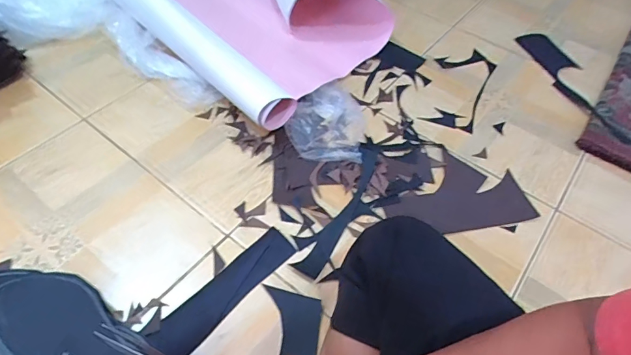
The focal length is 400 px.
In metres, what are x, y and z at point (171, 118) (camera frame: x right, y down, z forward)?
(-0.284, -0.117, 0.788)

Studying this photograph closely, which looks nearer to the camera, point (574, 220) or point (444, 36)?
point (574, 220)

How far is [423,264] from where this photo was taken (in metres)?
0.459

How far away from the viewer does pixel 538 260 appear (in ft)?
2.065

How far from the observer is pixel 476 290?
0.447 metres

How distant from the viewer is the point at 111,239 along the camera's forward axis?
0.623 m

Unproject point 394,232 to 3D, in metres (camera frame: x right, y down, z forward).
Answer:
(0.097, 0.068, 0.491)

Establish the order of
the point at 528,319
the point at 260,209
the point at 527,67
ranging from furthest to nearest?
the point at 527,67 > the point at 260,209 > the point at 528,319

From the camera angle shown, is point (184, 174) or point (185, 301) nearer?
point (185, 301)

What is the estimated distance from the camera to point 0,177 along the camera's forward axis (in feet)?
2.249

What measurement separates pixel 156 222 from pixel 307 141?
0.962ft

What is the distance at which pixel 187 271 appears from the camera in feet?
1.965

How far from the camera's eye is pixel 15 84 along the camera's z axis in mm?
843

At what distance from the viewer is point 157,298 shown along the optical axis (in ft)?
1.884

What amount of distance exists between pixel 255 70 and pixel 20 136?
45.4 cm

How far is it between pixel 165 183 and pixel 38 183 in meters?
0.211

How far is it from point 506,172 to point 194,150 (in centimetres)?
57.6

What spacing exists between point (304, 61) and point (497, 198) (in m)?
0.545

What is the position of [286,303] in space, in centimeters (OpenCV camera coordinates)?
(-4.1, 17.9, 56.7)

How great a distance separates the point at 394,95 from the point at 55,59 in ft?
2.515

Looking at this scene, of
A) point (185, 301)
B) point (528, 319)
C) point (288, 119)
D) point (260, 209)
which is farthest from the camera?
point (288, 119)

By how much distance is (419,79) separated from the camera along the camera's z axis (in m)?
0.880
